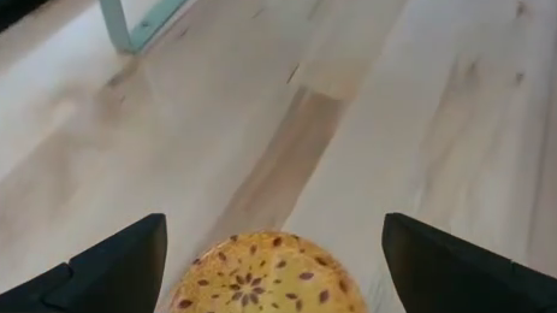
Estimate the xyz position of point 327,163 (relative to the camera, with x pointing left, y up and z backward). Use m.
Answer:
(-0.024, -0.003, -0.201)

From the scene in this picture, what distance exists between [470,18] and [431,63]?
0.237 feet

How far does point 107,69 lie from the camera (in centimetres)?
23.8

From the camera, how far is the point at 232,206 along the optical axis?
7.06 inches

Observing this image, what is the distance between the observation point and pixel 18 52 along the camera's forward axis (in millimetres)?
241

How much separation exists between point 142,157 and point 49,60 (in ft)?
0.358

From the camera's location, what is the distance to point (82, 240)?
0.160 meters

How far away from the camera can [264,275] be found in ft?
0.385

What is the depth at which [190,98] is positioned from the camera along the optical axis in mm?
226

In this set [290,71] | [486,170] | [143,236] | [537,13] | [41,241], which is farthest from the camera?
[537,13]

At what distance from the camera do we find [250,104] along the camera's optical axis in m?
0.227

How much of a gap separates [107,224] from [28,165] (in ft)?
0.191

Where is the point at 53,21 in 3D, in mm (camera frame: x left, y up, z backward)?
(163, 98, -269)

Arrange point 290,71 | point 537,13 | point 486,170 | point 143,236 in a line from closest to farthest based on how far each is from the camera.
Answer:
point 143,236, point 486,170, point 290,71, point 537,13

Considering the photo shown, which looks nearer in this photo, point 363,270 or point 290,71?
point 363,270

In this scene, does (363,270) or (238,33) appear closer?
(363,270)

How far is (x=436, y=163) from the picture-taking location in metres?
0.208

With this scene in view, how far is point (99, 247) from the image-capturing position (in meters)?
0.079

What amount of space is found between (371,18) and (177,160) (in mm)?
192

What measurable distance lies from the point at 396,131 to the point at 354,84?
0.144 ft

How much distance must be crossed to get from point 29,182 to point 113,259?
0.450 ft

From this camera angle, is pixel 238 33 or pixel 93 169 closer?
pixel 93 169

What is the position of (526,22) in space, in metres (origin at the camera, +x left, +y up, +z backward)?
(-0.182, 0.099, -0.307)
